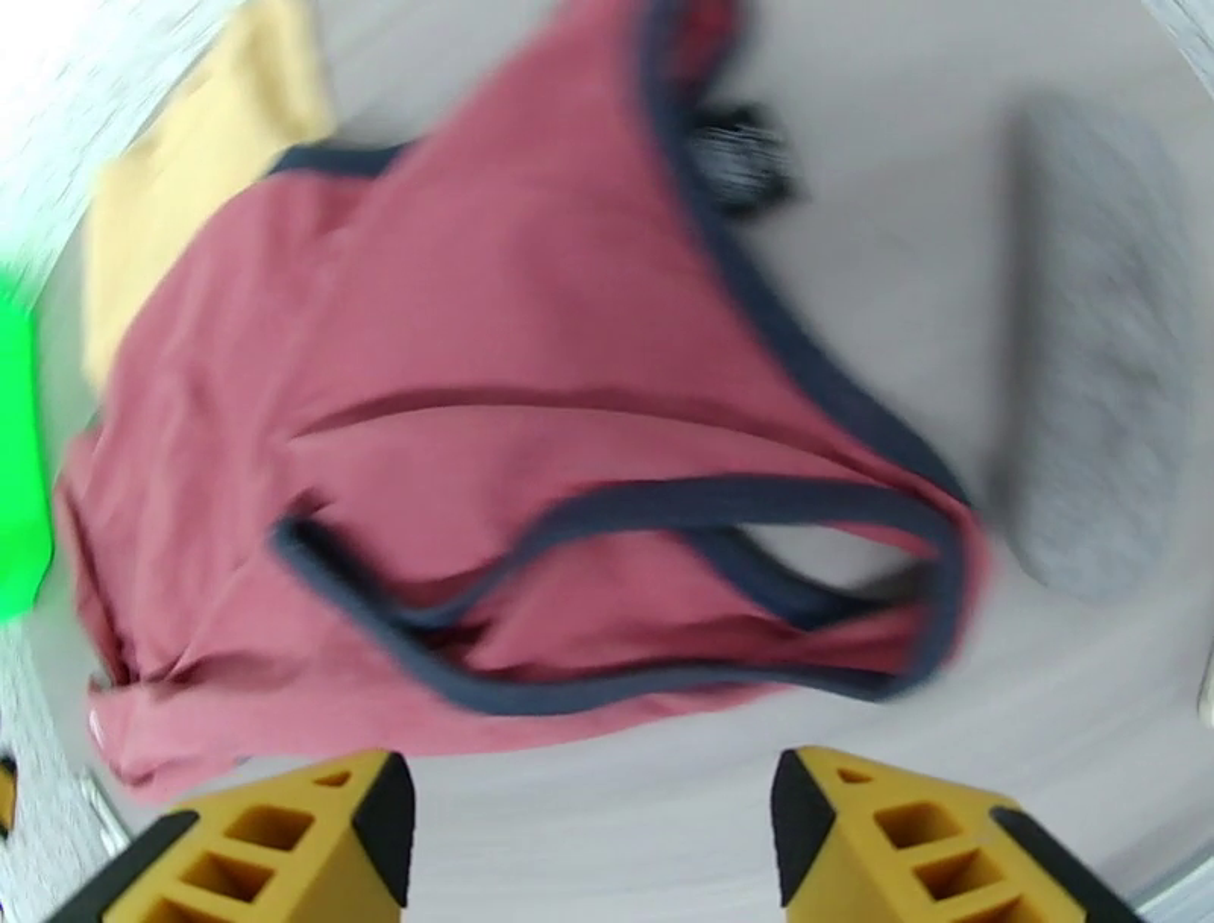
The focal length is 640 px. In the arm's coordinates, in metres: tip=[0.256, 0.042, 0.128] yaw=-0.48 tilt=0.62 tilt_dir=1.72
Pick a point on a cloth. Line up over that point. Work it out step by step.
Cloth: at (448, 424)
Spot straight below the gripper: (752, 625)
Gap right in the picture ≈ -0.109 m
Gap up in the picture ≈ 0.068 m
Picture right, in the arm's axes = (cos(yaw), sin(yaw)) = (cos(-0.48), sin(-0.48)) = (0.887, -0.462)
Picture up, in the arm's axes = (-sin(yaw), cos(yaw)) = (0.462, 0.887)
Move = gap right × picture right + gap up × picture up = -0.109 × (0.887, -0.462) + 0.068 × (0.462, 0.887) = (-0.065, 0.111) m
Target = tip + move = (0.256, 0.042) + (-0.065, 0.111) = (0.191, 0.153) m
Length of the move = √((-0.065)² + 0.111²) = 0.129 m
Already lined up (within 0.02 m)? 0.129 ≥ 0.02, so no
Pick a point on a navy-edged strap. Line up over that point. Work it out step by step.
Navy-edged strap: at (701, 504)
Spot straight below the gripper: (752, 625)
Gap right in the picture ≈ -0.015 m
Gap up in the picture ≈ 0.040 m
Picture right, in the arm's axes = (cos(yaw), sin(yaw)) = (cos(-0.48), sin(-0.48)) = (0.887, -0.462)
Picture up, in the arm's axes = (-sin(yaw), cos(yaw)) = (0.462, 0.887)
Move = gap right × picture right + gap up × picture up = -0.015 × (0.887, -0.462) + 0.040 × (0.462, 0.887) = (0.005, 0.042) m
Target = tip + move = (0.256, 0.042) + (0.005, 0.042) = (0.261, 0.084) m
Length of the move = √(0.005² + 0.042²) = 0.042 m
Already lined up (within 0.02 m)? 0.042 ≥ 0.02, so no
